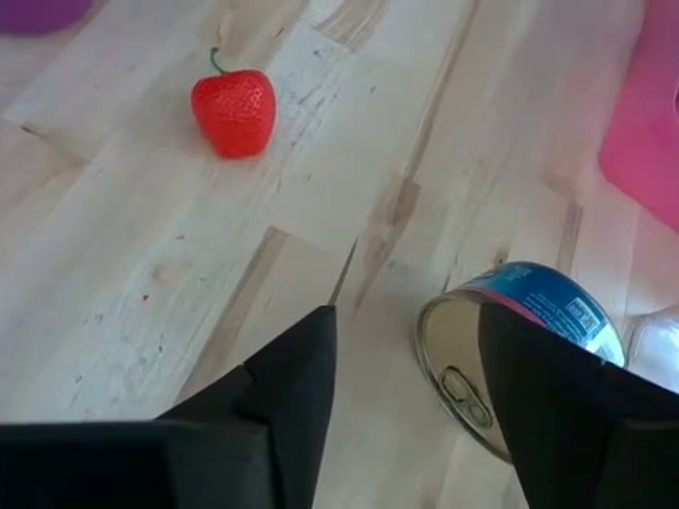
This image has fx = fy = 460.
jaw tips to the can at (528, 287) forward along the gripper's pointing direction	2.9 inches
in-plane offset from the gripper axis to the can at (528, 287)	2.0 inches to the right, 0.9 inches down
